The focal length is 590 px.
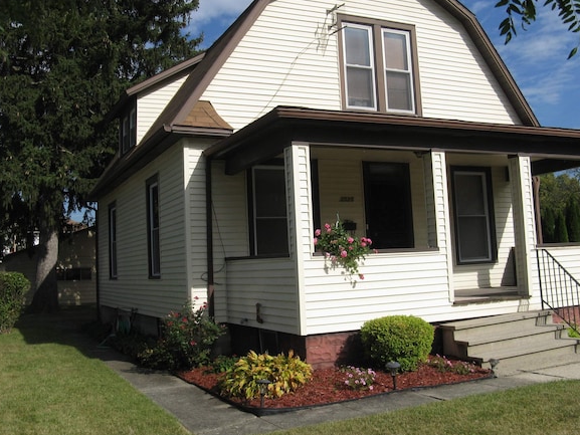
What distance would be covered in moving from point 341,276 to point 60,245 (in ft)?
77.6

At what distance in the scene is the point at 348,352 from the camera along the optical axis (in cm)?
847

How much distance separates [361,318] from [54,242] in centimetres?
1850

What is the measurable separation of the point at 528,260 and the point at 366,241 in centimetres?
331

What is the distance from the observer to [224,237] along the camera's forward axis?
10327mm

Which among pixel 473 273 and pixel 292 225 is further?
pixel 473 273

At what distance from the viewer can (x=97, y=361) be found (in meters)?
11.0

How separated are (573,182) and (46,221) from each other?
4307 cm

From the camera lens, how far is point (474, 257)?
12.5 meters

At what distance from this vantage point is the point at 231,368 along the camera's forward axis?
8.33m

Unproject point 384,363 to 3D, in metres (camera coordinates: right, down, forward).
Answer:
(1.29, 1.99, 8.09)

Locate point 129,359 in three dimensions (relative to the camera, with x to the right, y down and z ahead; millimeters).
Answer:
(-3068, 2703, 11301)

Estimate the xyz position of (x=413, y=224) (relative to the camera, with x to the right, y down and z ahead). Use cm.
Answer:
(251, 14, 1197)

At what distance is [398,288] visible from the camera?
29.0 ft

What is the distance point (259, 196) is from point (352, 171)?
2094 millimetres

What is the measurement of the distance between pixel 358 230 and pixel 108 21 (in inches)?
656

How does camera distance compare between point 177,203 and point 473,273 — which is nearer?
point 177,203

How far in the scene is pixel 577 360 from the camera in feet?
29.0

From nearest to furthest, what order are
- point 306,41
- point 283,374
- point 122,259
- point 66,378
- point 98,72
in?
point 283,374 → point 66,378 → point 306,41 → point 122,259 → point 98,72

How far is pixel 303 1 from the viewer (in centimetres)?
1161

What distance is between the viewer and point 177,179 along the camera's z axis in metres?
10.5

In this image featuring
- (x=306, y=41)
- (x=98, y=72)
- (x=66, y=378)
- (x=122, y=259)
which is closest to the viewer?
(x=66, y=378)

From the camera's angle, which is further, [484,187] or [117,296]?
[117,296]
